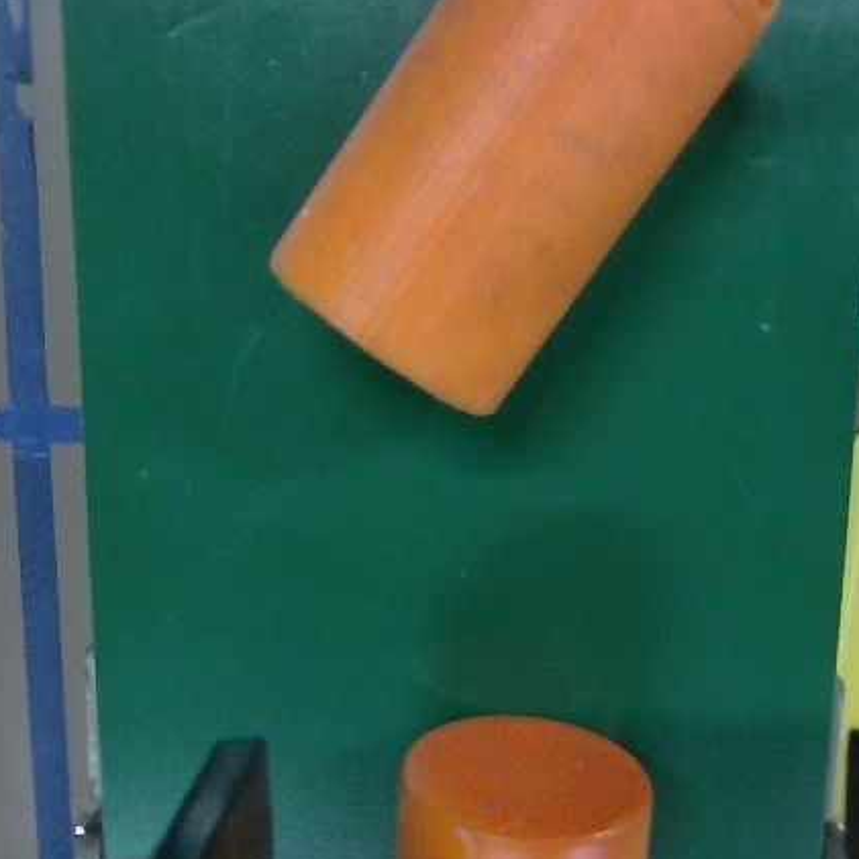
Prompt: Shift needed to aim at the orange cylinder at column 580, row 45, excluding any forward motion?
[a] 0.2cm to the right; 11.2cm up
[b] 0.2cm to the right; 11.2cm down
Response: [a]

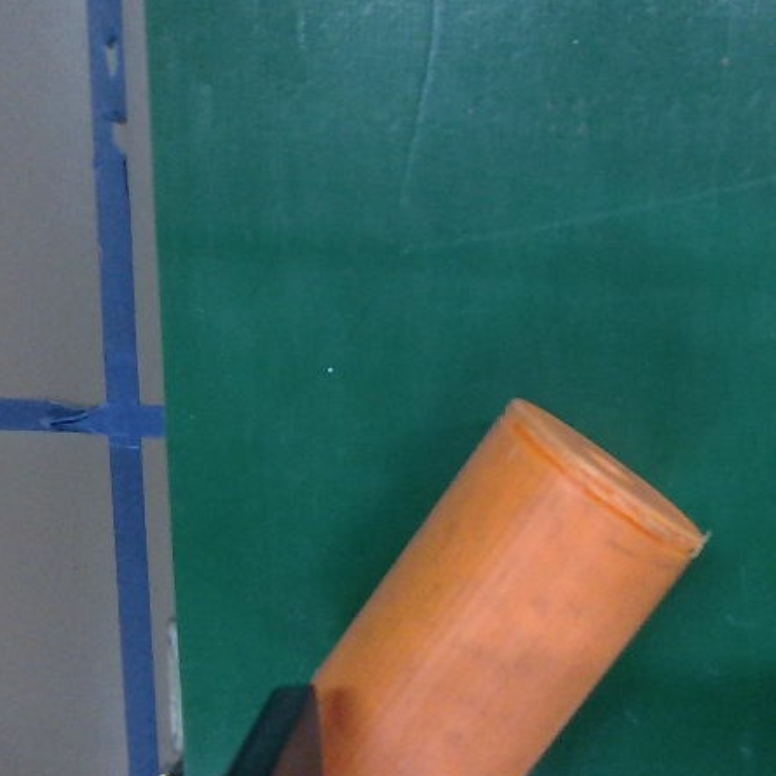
Prompt: Shift needed to aim at the orange cylinder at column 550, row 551, excluding any forward motion?
[a] 0.3cm to the left; 3.6cm up
[b] 0.3cm to the left; 3.6cm down
Response: [a]

